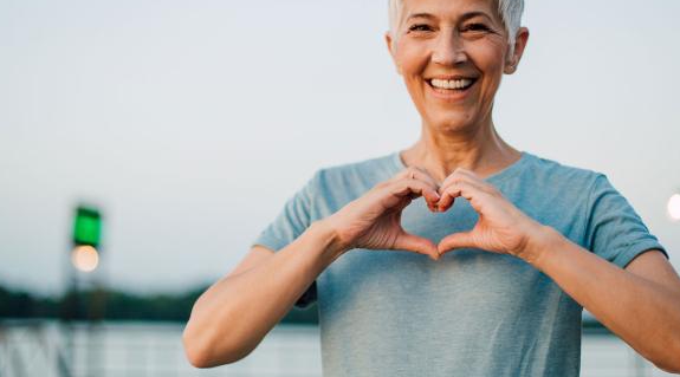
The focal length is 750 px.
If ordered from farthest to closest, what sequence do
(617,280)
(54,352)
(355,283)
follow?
(54,352)
(355,283)
(617,280)

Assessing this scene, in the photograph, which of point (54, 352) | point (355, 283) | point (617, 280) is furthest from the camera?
point (54, 352)

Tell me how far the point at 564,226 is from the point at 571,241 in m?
0.12

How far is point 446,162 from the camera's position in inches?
60.4

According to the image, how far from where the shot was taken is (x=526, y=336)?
1.37m

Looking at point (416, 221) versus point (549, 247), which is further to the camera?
point (416, 221)

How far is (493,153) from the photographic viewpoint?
1.55m

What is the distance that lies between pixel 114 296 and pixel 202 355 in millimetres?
57186

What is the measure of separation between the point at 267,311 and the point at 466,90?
554mm

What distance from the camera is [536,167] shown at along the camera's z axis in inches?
59.9

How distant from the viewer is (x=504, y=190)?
1487 millimetres

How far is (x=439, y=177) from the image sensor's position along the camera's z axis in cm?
154

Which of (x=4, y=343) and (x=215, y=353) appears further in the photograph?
(x=4, y=343)

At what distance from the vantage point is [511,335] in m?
1.36

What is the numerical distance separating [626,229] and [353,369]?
56 cm

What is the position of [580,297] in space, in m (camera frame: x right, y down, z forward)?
(0.39, 0.18, 1.25)

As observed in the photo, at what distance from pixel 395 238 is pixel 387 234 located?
2 cm

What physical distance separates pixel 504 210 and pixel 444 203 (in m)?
0.11

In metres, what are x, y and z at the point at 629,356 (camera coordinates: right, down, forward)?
(4.30, 2.49, 11.34)

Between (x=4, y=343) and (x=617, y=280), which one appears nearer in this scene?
(x=617, y=280)

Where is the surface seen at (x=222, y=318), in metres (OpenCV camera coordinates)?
(-0.21, 0.24, 1.38)

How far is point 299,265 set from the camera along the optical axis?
4.41ft

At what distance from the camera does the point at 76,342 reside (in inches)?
499
